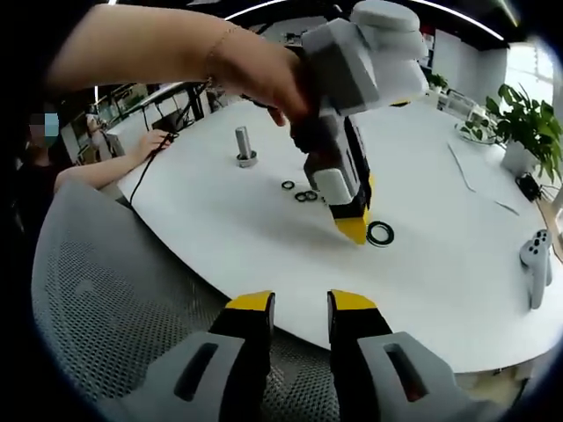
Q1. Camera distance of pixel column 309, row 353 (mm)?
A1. Depth: 118 millimeters.

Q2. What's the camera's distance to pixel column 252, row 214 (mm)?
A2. I'd say 232 millimeters.

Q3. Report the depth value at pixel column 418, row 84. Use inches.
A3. Approximately 2.8 inches.

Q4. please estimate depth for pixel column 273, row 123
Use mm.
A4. It's about 453 millimeters away.

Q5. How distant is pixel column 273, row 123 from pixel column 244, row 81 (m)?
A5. Approximately 0.392 meters.

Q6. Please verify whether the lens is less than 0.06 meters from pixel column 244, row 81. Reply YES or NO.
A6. NO

